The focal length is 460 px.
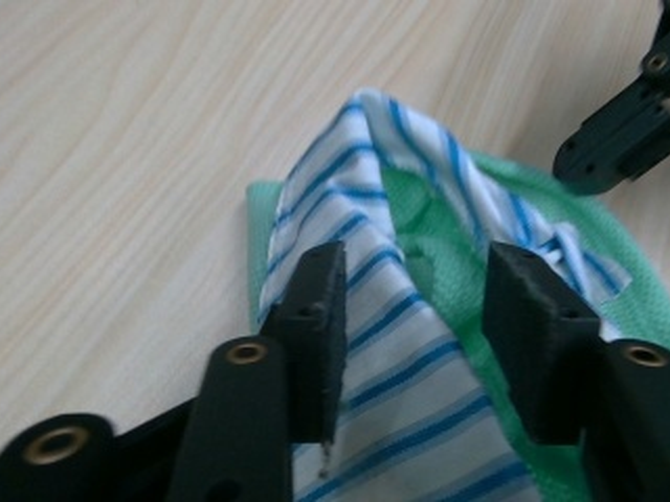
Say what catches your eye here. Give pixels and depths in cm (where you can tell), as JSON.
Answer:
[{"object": "striped garment", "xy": [394, 346]}, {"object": "green cloth", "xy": [444, 260], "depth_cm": 16.3}]

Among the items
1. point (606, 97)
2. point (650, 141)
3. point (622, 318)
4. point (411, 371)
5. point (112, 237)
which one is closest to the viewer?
point (411, 371)

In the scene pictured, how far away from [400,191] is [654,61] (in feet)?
0.306

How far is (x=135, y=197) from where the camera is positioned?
19.6 cm

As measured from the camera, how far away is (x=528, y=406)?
0.245 ft

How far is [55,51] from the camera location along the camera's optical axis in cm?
23.0

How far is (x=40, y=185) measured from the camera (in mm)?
200

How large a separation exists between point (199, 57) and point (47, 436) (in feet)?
0.684

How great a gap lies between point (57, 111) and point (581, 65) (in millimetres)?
255

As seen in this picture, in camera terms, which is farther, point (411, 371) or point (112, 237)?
point (112, 237)

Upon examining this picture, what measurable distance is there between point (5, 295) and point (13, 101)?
0.312 feet

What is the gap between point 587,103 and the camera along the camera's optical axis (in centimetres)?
21.5

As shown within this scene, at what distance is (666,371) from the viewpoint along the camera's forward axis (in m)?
0.059

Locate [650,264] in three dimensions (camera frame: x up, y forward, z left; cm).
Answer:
(-0.6, 17.5, -13.0)

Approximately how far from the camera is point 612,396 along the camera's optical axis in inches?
2.32

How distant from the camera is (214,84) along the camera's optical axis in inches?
8.72

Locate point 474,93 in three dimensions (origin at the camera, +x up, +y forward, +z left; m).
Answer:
(0.078, 0.218, -0.069)

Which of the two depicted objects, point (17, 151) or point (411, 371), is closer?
point (411, 371)
